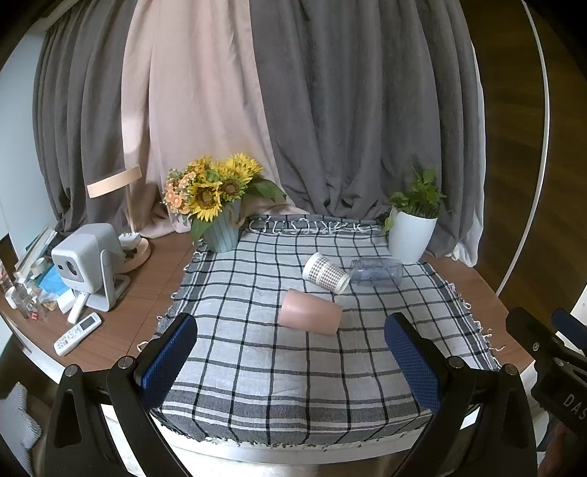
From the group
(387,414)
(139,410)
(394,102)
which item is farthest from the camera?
(394,102)

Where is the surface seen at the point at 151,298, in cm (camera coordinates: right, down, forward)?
(-35.0, 14.5, 46.9)

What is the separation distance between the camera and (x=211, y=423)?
0.24 metres

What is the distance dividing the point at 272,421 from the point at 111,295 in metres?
0.45

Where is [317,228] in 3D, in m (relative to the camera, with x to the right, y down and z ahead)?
(0.078, -0.035, 0.756)

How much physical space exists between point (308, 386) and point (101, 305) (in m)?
0.52

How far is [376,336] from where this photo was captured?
0.39m

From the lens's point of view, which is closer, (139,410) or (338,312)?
(139,410)

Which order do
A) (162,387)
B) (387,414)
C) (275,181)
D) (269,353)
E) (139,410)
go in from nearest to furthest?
(139,410)
(162,387)
(387,414)
(269,353)
(275,181)

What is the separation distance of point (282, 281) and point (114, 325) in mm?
432

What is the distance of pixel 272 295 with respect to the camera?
0.50 m

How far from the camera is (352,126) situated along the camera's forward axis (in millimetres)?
610

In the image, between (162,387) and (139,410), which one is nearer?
(139,410)

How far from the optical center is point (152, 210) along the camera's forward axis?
752 mm

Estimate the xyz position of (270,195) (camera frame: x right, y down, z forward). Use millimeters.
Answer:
(-65, -125, 648)

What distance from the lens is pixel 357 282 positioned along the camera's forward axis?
0.54m

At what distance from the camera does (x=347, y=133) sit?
2.050 feet

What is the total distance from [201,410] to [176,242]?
58.6 cm

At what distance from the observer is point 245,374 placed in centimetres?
32.3

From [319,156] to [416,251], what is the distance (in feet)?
1.30

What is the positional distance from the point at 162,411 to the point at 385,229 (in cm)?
64.4

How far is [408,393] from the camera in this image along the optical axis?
0.28 meters

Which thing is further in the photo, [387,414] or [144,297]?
[144,297]
